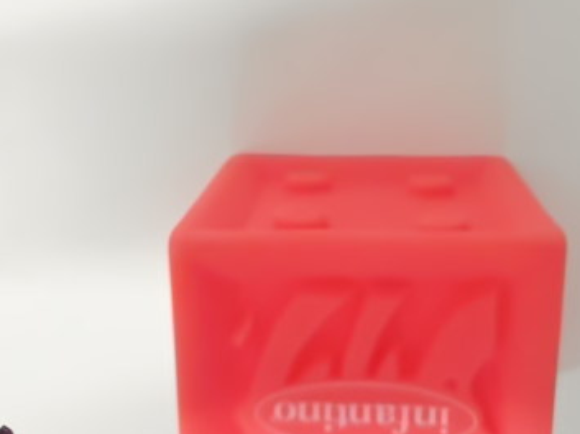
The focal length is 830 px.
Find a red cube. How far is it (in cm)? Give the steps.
Pixel: (370, 301)
Edges: (178, 360), (556, 364)
Span in the image = sqrt((556 - 178)^2 + (364 - 360)^2) = 378 px
Real span: about 5.3 cm
Distance from the camera = focal length * real span / span in the image = 830 * 5.3 / 378 = 11.6 cm
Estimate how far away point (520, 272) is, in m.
0.115
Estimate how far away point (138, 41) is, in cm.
15.6
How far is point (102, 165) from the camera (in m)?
0.163
